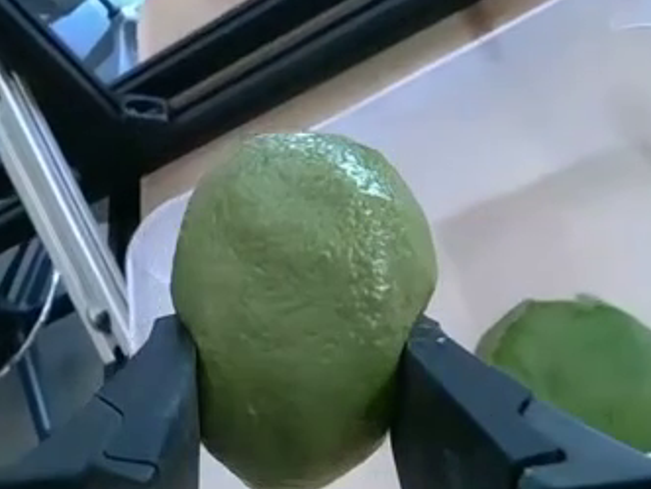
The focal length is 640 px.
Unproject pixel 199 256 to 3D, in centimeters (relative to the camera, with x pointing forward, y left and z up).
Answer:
(9.5, 1.9, -0.2)

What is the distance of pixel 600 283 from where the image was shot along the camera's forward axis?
0.21 m

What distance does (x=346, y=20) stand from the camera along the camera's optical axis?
0.31 meters

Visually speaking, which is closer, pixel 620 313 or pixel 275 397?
pixel 275 397

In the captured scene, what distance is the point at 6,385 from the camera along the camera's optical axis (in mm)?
1539

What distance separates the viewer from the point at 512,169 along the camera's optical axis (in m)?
0.24

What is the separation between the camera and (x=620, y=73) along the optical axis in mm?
214

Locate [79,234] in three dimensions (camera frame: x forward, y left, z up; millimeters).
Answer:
(276, 111, 4)

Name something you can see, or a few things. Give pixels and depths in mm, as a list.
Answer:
- dull green oval fruit (302,334): 89 mm

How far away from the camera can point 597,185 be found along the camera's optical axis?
0.759ft

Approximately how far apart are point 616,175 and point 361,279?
17.0 cm

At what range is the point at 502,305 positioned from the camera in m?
0.22

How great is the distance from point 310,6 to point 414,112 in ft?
0.50

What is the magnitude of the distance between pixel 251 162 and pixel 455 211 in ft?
0.52

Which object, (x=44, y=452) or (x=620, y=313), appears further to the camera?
(x=620, y=313)

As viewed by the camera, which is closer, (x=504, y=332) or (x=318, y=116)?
(x=504, y=332)

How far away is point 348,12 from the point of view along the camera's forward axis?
310 mm

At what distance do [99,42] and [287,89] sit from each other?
189.5 centimetres
